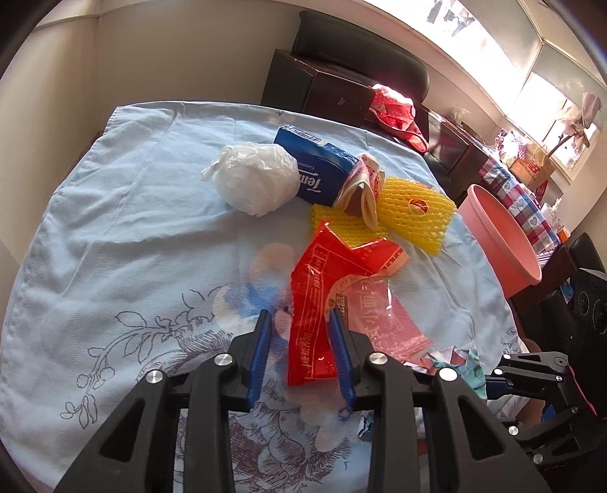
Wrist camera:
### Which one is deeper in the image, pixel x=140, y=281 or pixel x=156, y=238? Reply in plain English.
That would be pixel x=156, y=238.

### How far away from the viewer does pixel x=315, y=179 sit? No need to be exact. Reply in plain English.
Its depth is about 8 inches.

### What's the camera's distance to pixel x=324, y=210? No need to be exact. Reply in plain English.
Approximately 8 inches.

